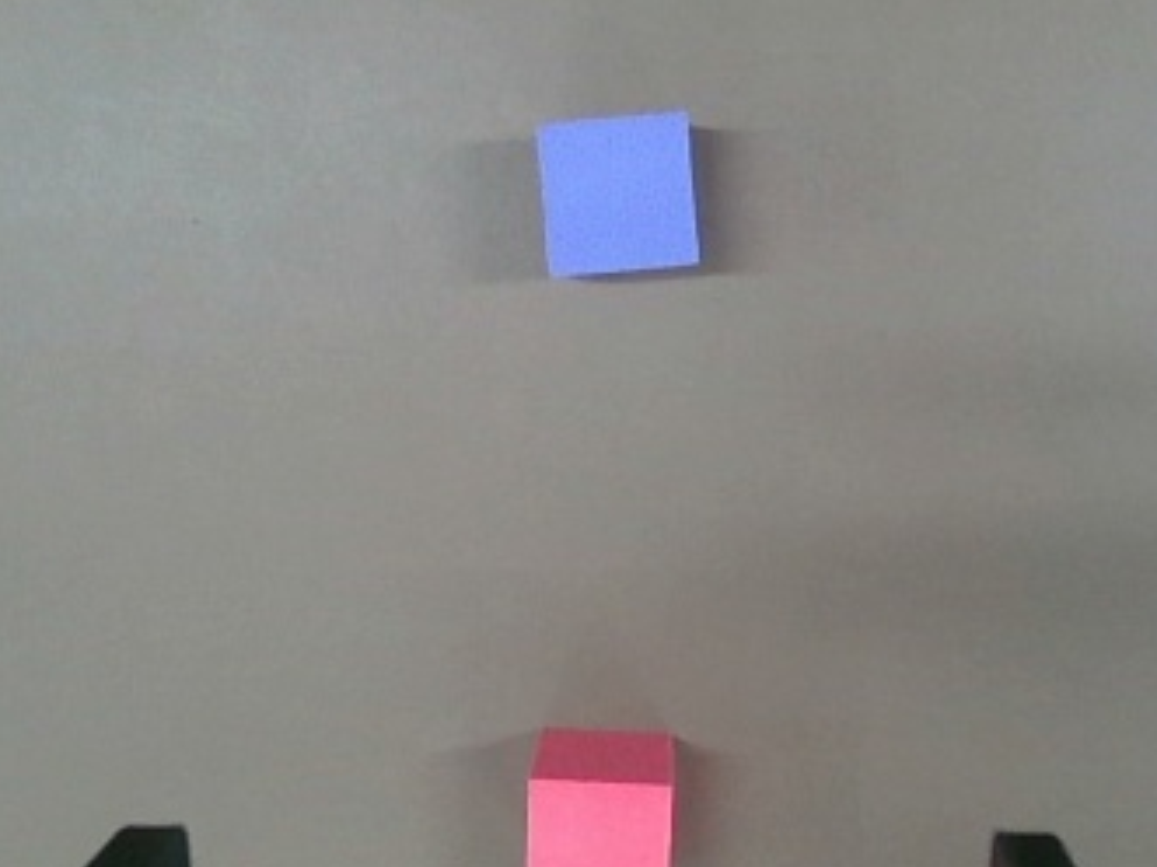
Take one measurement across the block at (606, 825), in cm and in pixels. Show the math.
Real size: about 6.0 cm
Edges: (527, 822), (671, 828)
Size in pixels = sqrt((671 - 527)^2 + (828 - 822)^2) = 144 px
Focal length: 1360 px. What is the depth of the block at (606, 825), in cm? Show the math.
Distance = focal length * real size / size in pixels = 1360 * 6.0 / 144 = 56.7 cm
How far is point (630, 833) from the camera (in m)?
0.569
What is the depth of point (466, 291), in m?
0.599
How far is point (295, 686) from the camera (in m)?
0.620
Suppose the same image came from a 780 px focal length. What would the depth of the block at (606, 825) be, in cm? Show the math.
Distance = focal length * real size / size in pixels = 780 * 6.0 / 144 = 32.5 cm
